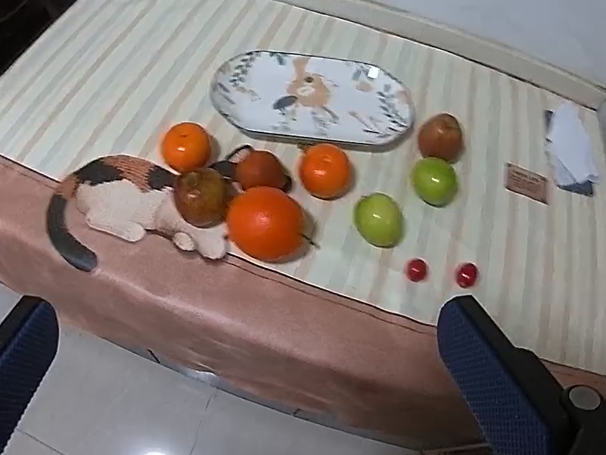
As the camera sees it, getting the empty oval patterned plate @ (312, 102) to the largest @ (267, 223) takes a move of 7.2 centimetres to the left, 14.6 centimetres down and 17.3 centimetres back.
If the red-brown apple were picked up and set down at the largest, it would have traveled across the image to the left.
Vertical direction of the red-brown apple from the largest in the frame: up
